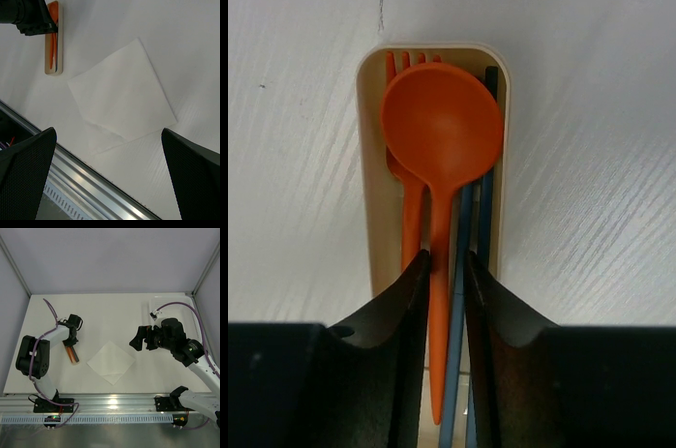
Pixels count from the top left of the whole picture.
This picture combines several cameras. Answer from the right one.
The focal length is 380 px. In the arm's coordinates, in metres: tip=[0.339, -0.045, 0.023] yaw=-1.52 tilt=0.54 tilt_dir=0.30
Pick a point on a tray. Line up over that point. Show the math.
Tray: at (367, 177)
Spot straight below the gripper: (445, 264)
Gap right in the image ≈ -0.029 m
Gap up in the image ≈ 0.034 m
Image right, in the arm's axes = (cos(yaw), sin(yaw)) = (cos(-1.52), sin(-1.52)) = (0.051, -0.999)
Image up, in the arm's axes = (-sin(yaw), cos(yaw)) = (0.999, 0.051)
Move = gap right × image right + gap up × image up = -0.029 × (0.051, -0.999) + 0.034 × (0.999, 0.051) = (0.032, 0.031) m
Goal = tip + move = (0.339, -0.045) + (0.032, 0.031) = (0.371, -0.014) m
Distance to move = √(0.032² + 0.031²) = 0.045 m
Lined up already (within 0.02 m)? 0.045 ≥ 0.02, so no
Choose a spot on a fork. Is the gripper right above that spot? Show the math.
Fork: at (411, 216)
Spot straight below the gripper: (445, 264)
Gap right in the image ≈ -0.012 m
Gap up in the image ≈ 0.021 m
Image right, in the arm's axes = (cos(yaw), sin(yaw)) = (cos(-1.52), sin(-1.52)) = (0.051, -0.999)
Image up, in the arm's axes = (-sin(yaw), cos(yaw)) = (0.999, 0.051)
Move = gap right × image right + gap up × image up = -0.012 × (0.051, -0.999) + 0.021 × (0.999, 0.051) = (0.020, 0.013) m
Goal = tip + move = (0.339, -0.045) + (0.020, 0.013) = (0.359, -0.032) m
Distance to move = √(0.020² + 0.013²) = 0.024 m
Lined up (within 0.02 m)? 0.024 ≥ 0.02, so no
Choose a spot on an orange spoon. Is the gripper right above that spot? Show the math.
Orange spoon: at (443, 129)
Spot straight below the gripper: (445, 264)
Gap right in the image ≈ 0.001 m
Gap up in the image ≈ 0.053 m
Image right, in the arm's axes = (cos(yaw), sin(yaw)) = (cos(-1.52), sin(-1.52)) = (0.051, -0.999)
Image up, in the arm's axes = (-sin(yaw), cos(yaw)) = (0.999, 0.051)
Move = gap right × image right + gap up × image up = 0.001 × (0.051, -0.999) + 0.053 × (0.999, 0.051) = (0.053, 0.002) m
Goal = tip + move = (0.339, -0.045) + (0.053, 0.002) = (0.392, -0.043) m
Distance to move = √(0.053² + 0.002²) = 0.053 m
Lined up (within 0.02 m)? 0.053 ≥ 0.02, so no
